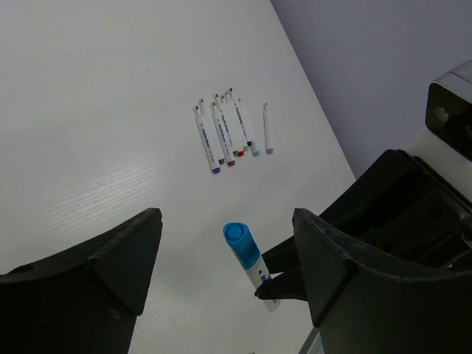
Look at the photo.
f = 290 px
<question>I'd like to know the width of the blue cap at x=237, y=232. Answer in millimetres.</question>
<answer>12mm</answer>
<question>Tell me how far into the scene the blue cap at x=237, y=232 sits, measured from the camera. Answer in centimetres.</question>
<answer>13.8cm</answer>
